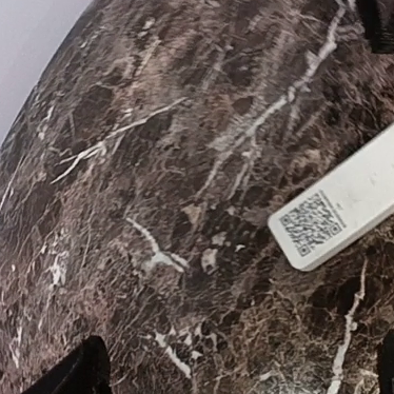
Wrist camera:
How far is the square printed code at 309,222 laterally from where the fingertips are? -> right by 35mm
I want to know how far the square printed code at 309,222 is from the camera. -> about 186mm
